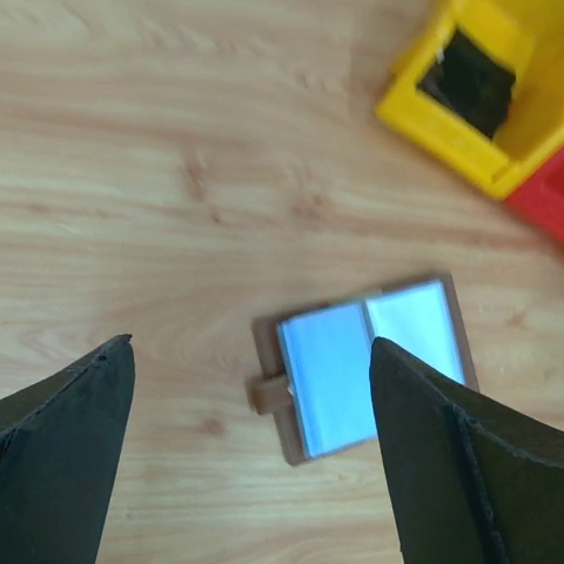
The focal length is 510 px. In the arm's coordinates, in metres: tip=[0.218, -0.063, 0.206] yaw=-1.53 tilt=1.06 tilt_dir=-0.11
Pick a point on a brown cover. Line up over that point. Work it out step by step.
Brown cover: at (273, 402)
Spot straight below the gripper: (176, 354)
Offset right in the picture ≈ 0.064 m
Offset up in the picture ≈ -0.031 m
Picture right, in the arm's axes = (cos(yaw), sin(yaw)) = (cos(-1.53), sin(-1.53)) = (0.041, -0.999)
Picture up, in the arm's axes = (-sin(yaw), cos(yaw)) = (0.999, 0.041)
Move = offset right × picture right + offset up × picture up = 0.064 × (0.041, -0.999) + (-0.031) × (0.999, 0.041) = (-0.028, -0.065) m
New position = tip + move = (0.218, -0.063) + (-0.028, -0.065) = (0.190, -0.128) m
Distance to move = √((-0.028)² + (-0.065)²) = 0.071 m
Already lined up (within 0.02 m)? 0.071 ≥ 0.02, so no
